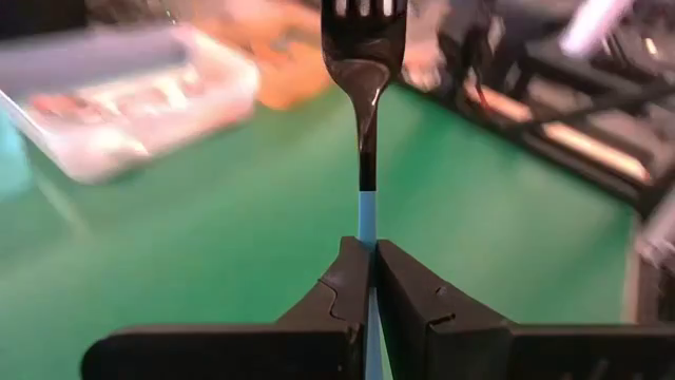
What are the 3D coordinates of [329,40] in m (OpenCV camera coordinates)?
(-0.003, -0.045, 0.101)

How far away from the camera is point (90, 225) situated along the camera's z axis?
31.6 centimetres

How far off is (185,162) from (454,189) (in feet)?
1.12

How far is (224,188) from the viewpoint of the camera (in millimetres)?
383

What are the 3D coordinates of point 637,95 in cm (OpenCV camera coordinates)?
(40.0, -13.2, 45.6)

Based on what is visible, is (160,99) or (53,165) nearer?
(53,165)

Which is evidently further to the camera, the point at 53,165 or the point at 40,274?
the point at 53,165

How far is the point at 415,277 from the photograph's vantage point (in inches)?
3.03

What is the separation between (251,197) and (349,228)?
0.11 metres

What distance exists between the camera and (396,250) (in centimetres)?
9.5

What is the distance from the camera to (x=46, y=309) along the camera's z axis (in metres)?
0.26

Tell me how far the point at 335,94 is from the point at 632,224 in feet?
1.59

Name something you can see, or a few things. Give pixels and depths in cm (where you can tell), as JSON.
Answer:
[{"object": "tines", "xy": [363, 13]}, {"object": "teal-blue-handled fork", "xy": [365, 63], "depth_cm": 10.0}]

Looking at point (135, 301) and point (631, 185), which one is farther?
point (631, 185)

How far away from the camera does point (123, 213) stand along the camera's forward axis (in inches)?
13.12

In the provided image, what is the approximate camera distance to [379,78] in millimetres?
100

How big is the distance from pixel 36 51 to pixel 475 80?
63.2 cm

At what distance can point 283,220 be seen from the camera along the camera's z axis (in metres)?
0.37
